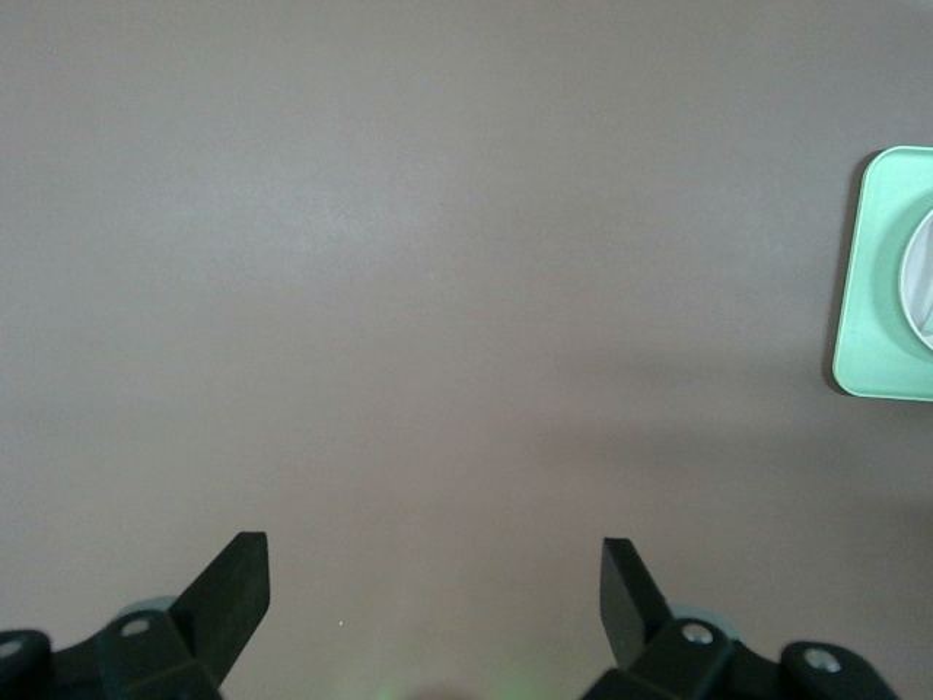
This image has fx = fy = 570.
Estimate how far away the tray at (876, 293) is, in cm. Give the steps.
Physical size ≈ 26.3 cm
Opposite edges: (881, 152), (881, 397)
Size in pixels = 397 − 152 = 245 px
Depth = focal length × physical size ÷ size in pixels = 570 × 26.3 ÷ 245 = 61.2 cm
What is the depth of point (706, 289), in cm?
61.6
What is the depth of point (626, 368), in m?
0.629
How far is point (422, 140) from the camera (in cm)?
60.4
